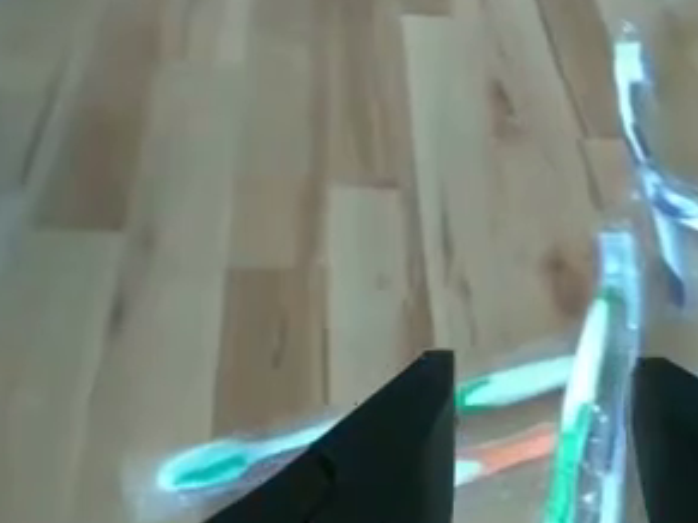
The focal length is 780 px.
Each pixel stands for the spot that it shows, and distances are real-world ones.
The estimated distance from the spot at pixel <526, 505> to the spot at pixel <605, 267> is 119 millimetres.
The distance of the spot at pixel <668, 229> from the spot at pixel <413, 500> is about 335 millimetres.
Between the spot at pixel <689, 128> and the spot at pixel <682, 233>, the distance is 93 millimetres.
The depth of the spot at pixel <370, 476> is 70 millimetres.
Weighing the spot at pixel <689, 128> against the spot at pixel <682, 233> for camera distance, the nearer is the spot at pixel <682, 233>.
The extra depth of the spot at pixel <605, 267> over the spot at pixel <526, 505> is 60 millimetres.
